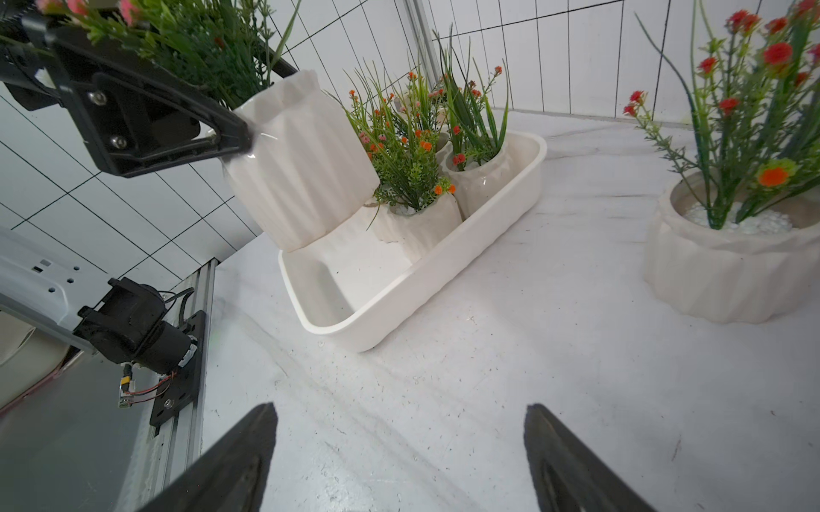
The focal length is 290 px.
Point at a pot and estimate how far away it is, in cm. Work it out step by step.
Position in the image: (303, 180)
Endpoints: (238, 197), (350, 126)
Size in pixels = sqrt((350 - 238)**2 + (197 - 126)**2) = 133 px
True size ~ 8.2 cm
Distance = focal length * true size / size in pixels = 290 * 8.2 / 133 = 17.9 cm
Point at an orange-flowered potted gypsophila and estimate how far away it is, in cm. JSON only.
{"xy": [733, 242], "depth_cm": 17.9}
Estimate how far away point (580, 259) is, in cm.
30.0
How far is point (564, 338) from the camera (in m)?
0.26
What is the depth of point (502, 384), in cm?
25.2
